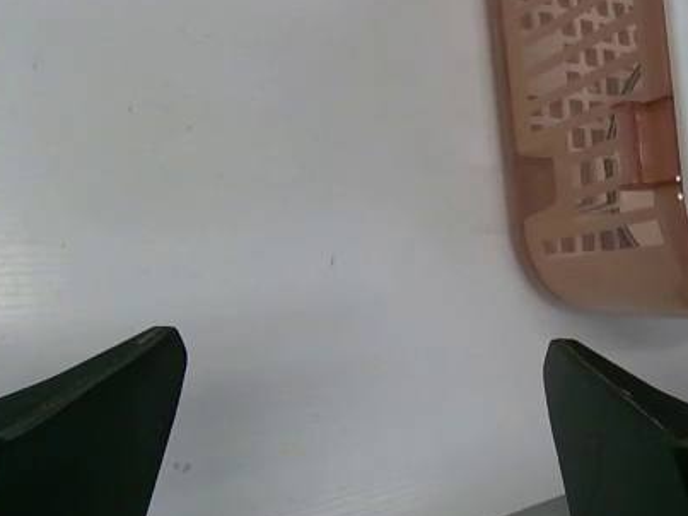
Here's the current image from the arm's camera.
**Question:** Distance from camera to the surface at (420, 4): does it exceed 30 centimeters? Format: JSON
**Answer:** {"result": true}

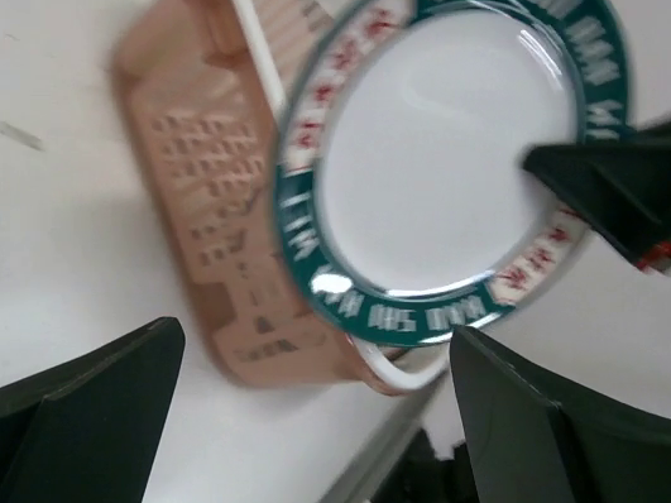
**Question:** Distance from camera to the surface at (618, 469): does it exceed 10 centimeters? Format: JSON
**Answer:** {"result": false}

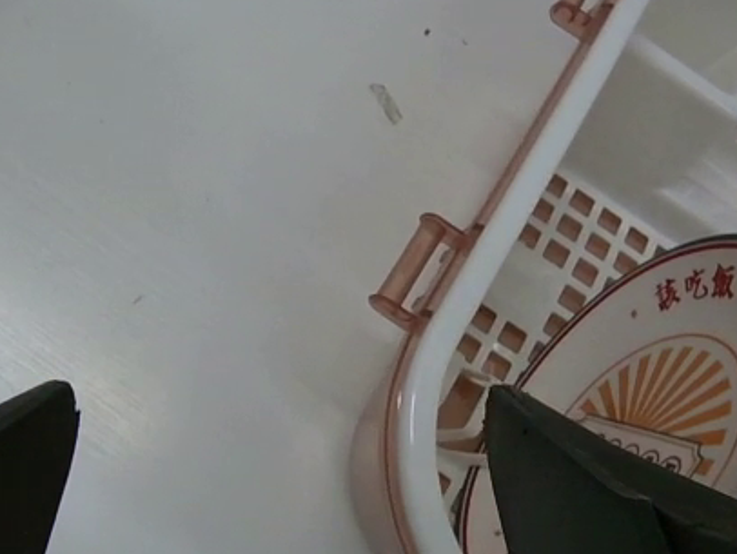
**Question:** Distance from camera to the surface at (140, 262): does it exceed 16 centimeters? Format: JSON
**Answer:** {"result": true}

